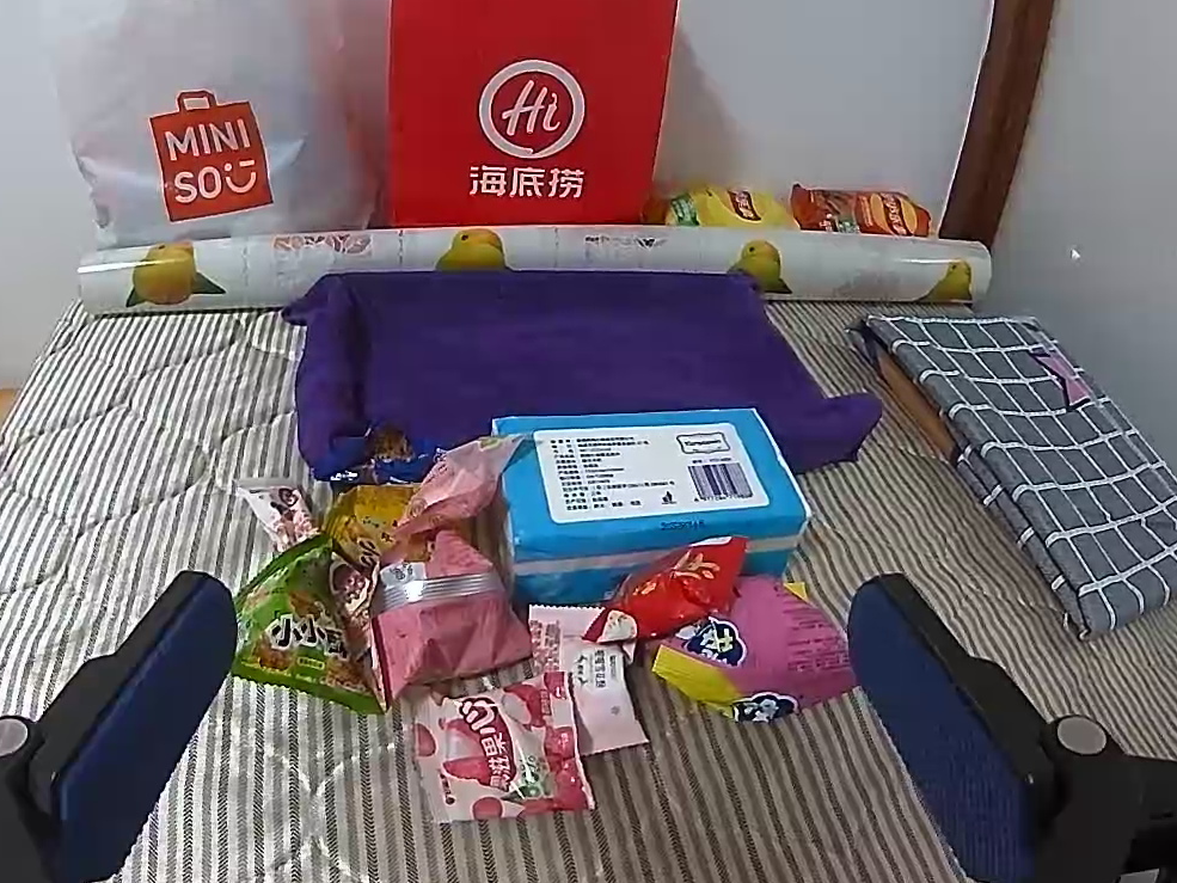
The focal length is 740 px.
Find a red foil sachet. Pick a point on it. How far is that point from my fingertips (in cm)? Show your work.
Where the fingertips would meet: at (543, 561), depth ≈ 13.1 cm
Red foil sachet: at (678, 586), depth ≈ 30.5 cm
Ahead = object depth - fingertip depth = 30.5 - 13.1 = 17.4 cm
Right of the fingertips ≈ 5.8 cm
Down from the fingertips ≈ 5.9 cm
Distance = sqrt(ahead^2 + right^2 + down^2) = sqrt(17.4^2 + 5.8^2 + 5.9^2) = 19.3 cm
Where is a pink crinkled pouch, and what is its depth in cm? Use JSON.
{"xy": [445, 604], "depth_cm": 30.0}
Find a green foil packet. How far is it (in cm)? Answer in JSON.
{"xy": [301, 633], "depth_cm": 28.9}
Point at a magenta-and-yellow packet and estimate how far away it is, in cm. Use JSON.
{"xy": [755, 645], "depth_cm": 29.6}
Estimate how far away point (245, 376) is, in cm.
50.0
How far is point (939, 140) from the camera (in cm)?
78.6
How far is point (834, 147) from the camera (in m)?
0.77
